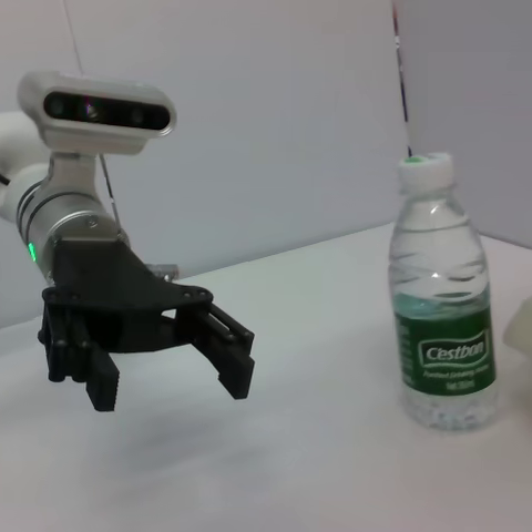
Let me know the depth of the bottle.
a: 41.5 centimetres b: 64.9 centimetres
Answer: a
What does the bottle measure lengthwise?
a: 10.0 centimetres b: 17.9 centimetres c: 5.6 centimetres
Answer: b
